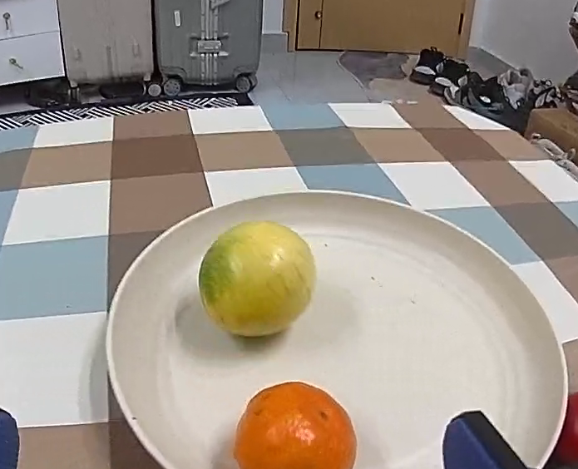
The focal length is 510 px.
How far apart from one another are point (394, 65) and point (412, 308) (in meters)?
1.995

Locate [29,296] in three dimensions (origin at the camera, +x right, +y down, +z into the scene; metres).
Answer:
(-0.131, 0.031, 0.234)

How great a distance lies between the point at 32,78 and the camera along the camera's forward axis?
1455 mm

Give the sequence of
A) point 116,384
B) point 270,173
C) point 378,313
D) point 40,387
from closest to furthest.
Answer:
point 116,384 → point 40,387 → point 378,313 → point 270,173

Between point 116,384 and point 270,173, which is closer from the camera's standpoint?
point 116,384

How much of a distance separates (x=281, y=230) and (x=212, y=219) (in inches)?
2.31

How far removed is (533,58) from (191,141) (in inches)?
78.58

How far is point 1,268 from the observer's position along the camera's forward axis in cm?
24.9

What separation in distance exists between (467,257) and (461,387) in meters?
0.078

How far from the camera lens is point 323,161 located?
0.376 meters

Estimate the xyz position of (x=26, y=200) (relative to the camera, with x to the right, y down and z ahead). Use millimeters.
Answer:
(-171, -24, 304)

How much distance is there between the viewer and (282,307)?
207mm

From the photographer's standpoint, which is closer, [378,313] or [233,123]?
[378,313]

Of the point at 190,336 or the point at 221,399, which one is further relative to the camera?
the point at 190,336

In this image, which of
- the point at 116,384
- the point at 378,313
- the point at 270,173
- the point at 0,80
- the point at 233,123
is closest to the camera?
the point at 116,384

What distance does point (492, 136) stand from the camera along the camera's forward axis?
0.458 meters

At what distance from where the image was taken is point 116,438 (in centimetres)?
17.8

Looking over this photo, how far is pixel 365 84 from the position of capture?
71.13 inches

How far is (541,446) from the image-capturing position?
6.44 inches

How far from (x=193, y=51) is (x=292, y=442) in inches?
60.99

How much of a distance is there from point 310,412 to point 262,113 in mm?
330

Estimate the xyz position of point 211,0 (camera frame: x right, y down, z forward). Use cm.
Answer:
(-22.0, -71.8, 143.7)

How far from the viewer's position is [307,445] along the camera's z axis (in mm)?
147
